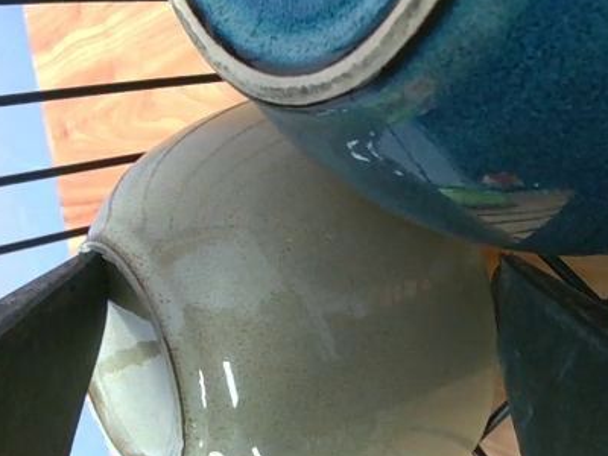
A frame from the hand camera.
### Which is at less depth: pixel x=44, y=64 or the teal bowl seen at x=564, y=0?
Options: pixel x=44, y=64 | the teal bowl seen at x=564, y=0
the teal bowl seen at x=564, y=0

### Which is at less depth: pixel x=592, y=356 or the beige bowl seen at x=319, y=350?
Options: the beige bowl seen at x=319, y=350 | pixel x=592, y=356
pixel x=592, y=356

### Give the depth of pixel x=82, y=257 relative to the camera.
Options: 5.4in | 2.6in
5.4in

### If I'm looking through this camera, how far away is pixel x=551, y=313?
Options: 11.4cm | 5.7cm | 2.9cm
11.4cm

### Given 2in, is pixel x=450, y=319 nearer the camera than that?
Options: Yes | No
No

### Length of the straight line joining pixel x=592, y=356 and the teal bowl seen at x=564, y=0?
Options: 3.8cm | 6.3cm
6.3cm

